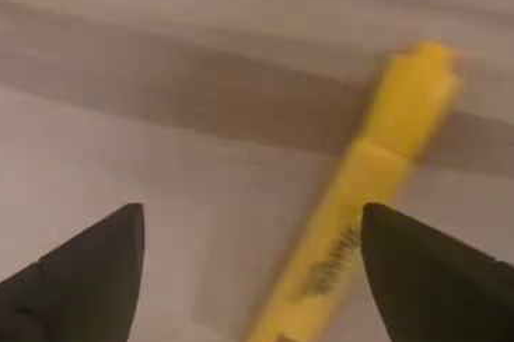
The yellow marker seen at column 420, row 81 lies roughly 55 mm from the fingertips.
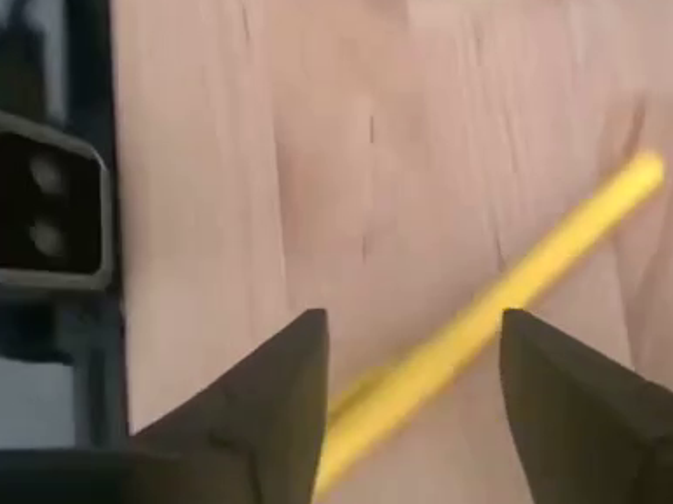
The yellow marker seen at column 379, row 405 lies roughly 49 mm from the fingertips.
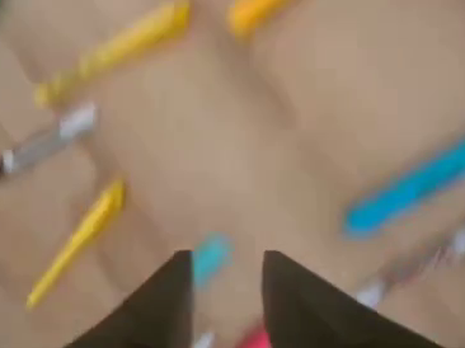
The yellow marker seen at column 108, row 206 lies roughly 207 mm from the fingertips.
